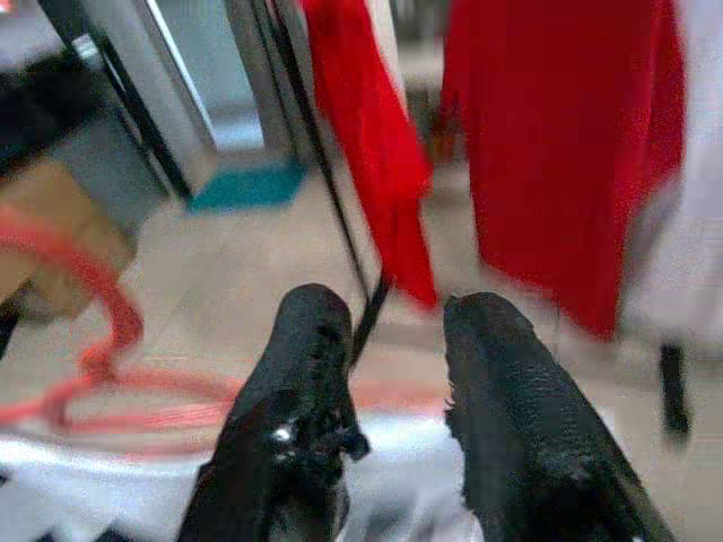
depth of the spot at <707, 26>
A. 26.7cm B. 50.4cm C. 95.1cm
B
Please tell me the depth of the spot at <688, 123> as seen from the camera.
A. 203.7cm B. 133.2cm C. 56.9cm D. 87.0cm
C
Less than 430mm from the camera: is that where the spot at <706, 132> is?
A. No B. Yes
A
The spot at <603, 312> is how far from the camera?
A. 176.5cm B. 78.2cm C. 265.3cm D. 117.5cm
B
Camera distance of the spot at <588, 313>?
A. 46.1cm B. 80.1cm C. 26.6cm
B
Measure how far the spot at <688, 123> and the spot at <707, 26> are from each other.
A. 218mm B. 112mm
B
